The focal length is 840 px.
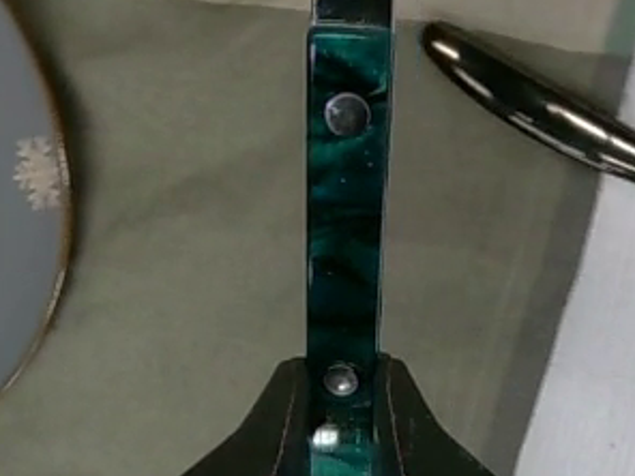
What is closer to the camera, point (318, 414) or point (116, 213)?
point (318, 414)

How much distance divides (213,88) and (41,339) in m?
0.11

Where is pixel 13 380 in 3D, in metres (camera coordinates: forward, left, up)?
(0.308, 0.111, -0.053)

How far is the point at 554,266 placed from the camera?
267 millimetres

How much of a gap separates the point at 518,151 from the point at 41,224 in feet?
0.53

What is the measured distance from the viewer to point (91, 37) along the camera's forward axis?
0.28 meters

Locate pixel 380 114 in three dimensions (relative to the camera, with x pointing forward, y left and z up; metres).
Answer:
(0.119, -0.009, 0.017)

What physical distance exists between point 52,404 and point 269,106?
138 millimetres

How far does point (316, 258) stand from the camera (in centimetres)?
12.8

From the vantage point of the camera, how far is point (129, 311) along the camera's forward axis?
297 mm

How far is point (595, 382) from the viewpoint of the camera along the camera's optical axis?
274 mm

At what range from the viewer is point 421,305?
0.910 ft

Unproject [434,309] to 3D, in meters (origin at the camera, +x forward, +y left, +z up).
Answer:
(0.277, -0.039, -0.024)

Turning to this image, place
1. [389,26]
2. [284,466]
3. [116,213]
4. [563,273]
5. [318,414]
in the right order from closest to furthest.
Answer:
[284,466]
[389,26]
[318,414]
[563,273]
[116,213]

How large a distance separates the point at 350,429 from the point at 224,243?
0.501 feet

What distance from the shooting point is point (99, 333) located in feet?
0.99

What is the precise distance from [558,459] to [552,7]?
0.490 feet

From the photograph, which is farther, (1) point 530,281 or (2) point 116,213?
(2) point 116,213

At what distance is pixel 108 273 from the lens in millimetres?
296

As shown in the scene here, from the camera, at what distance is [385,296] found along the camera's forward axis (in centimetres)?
27.9

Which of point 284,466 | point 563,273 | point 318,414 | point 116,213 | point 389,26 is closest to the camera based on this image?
point 284,466

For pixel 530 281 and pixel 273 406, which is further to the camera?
pixel 530 281

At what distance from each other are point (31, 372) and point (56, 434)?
26 millimetres
